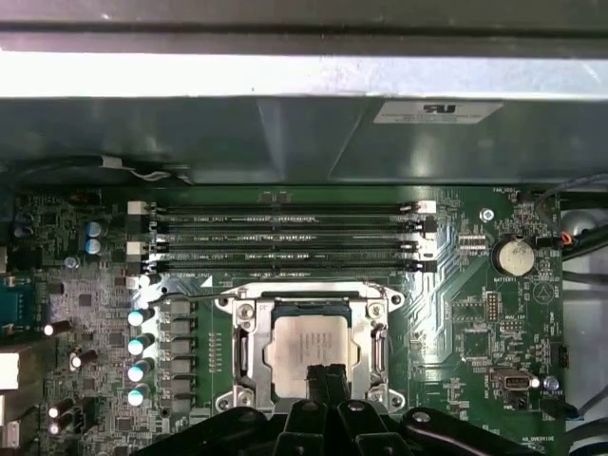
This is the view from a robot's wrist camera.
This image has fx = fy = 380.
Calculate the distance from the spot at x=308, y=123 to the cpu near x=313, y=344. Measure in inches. Best guess: 5.0 inches.
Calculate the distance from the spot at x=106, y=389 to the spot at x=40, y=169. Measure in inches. Best guess: 4.9 inches.
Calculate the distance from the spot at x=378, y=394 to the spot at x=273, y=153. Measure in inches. Best guess: 5.6 inches.
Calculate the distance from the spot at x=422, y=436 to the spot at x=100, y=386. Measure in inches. Best guess: 7.0 inches.
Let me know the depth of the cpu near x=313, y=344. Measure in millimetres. That's 200 millimetres.
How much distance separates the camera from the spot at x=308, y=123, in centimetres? It's 11.2 centimetres away.
